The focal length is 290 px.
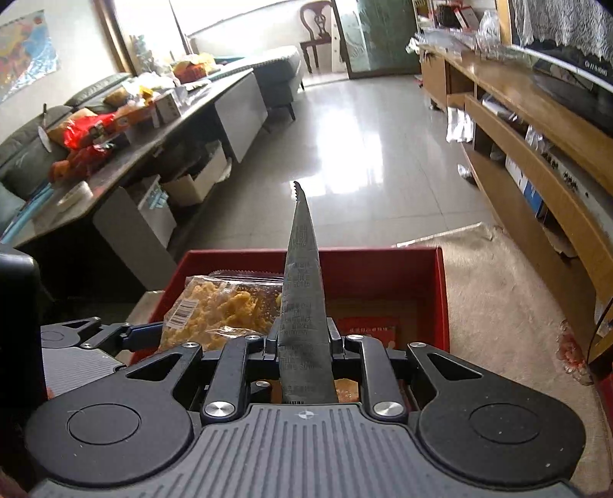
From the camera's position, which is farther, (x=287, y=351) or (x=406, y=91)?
(x=406, y=91)

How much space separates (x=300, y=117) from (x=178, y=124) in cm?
103.8

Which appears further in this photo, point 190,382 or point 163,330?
point 163,330

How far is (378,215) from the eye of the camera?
77.9 cm

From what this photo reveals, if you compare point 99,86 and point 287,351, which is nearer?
point 287,351

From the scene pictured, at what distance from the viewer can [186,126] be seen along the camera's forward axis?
819 millimetres

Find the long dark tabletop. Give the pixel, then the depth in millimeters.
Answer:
(161, 134), 603 millimeters

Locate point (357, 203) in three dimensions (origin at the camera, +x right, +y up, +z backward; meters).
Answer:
(0.149, 0.168, -0.837)

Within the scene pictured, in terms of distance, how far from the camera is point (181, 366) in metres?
0.07

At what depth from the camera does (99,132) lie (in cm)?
66.3

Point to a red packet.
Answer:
(370, 331)

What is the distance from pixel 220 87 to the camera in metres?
0.95

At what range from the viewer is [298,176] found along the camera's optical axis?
3.364ft

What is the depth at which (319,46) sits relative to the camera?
7.900 feet

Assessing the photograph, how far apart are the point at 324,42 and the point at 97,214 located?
9.740ft

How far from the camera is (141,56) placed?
1916 millimetres

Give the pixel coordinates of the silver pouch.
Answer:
[305,307]

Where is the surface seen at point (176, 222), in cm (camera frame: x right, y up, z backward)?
(-38.0, 10.6, -76.4)

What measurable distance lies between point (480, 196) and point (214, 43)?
3.40 m

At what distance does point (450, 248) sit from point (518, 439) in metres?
0.29
